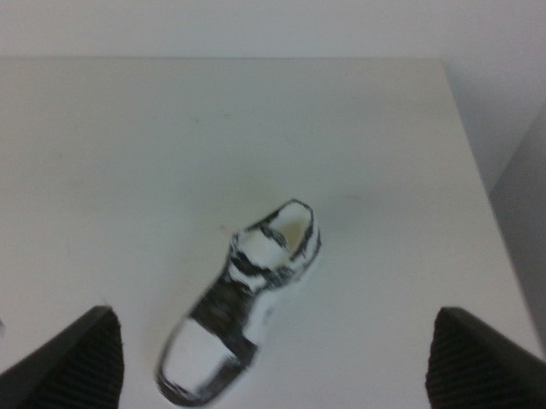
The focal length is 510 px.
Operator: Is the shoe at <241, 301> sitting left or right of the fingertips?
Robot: Left
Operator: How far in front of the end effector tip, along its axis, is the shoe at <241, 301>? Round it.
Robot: ~8 in
